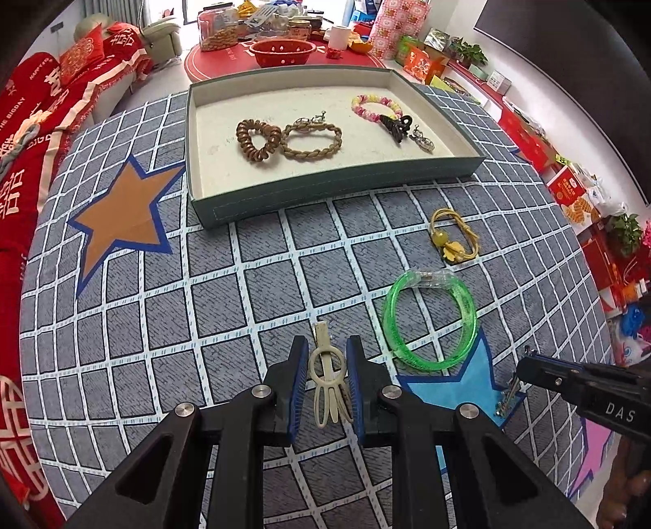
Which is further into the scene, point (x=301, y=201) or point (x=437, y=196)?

Point (x=437, y=196)

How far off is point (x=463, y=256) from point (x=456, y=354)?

8.2 cm

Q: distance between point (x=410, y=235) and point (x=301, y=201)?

9.1 cm

